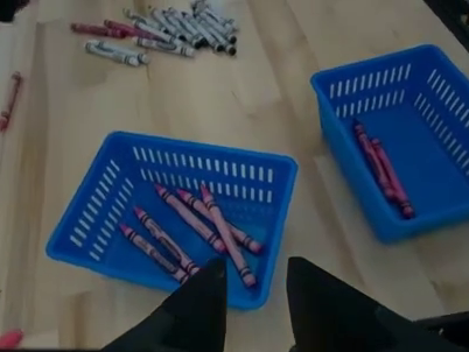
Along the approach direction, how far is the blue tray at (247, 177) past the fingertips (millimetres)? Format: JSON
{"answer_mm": 190}
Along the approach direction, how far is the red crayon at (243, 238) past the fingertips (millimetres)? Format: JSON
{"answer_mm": 174}
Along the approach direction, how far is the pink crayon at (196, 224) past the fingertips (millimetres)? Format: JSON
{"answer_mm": 189}
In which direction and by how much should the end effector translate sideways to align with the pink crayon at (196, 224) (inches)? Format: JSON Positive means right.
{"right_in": -1.5}
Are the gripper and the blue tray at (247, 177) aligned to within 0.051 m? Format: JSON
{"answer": true}
